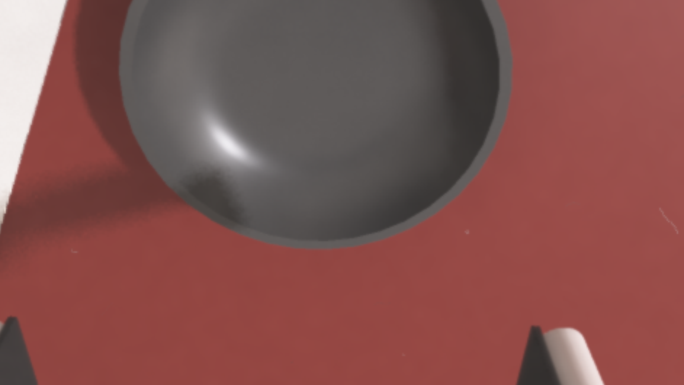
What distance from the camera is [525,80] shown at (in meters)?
0.18

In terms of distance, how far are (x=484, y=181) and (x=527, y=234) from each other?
26mm

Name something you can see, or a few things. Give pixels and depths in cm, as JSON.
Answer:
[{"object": "bowl", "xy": [315, 76], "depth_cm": 17.7}]

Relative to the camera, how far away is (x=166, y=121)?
0.567 ft

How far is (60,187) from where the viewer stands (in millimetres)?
201

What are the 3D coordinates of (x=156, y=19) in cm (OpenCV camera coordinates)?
(-4.4, -4.1, 15.6)

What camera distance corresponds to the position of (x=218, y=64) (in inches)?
6.89

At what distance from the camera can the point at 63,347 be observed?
23.9cm

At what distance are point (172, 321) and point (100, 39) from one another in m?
0.10

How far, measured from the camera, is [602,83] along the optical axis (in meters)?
0.18

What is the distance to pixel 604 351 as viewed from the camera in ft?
0.79

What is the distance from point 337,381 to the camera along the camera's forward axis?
25.0 cm

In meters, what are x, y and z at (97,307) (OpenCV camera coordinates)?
(-0.084, 0.039, 0.228)
